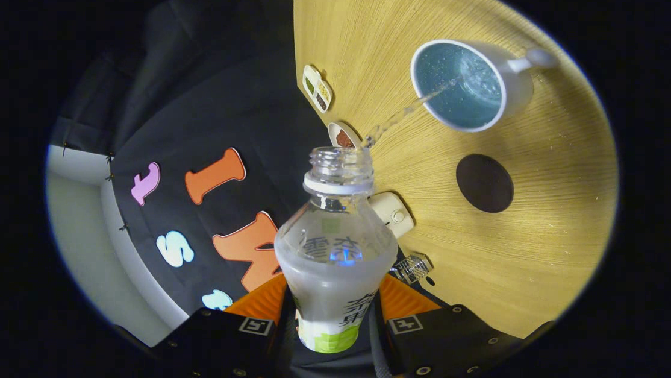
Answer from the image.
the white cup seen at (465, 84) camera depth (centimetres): 15
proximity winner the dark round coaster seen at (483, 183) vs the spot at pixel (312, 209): spot at pixel (312, 209)
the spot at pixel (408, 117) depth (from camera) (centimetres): 32
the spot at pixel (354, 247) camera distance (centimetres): 8
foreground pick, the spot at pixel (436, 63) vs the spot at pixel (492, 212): spot at pixel (436, 63)
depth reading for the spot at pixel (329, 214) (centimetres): 9
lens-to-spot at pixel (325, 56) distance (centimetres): 39
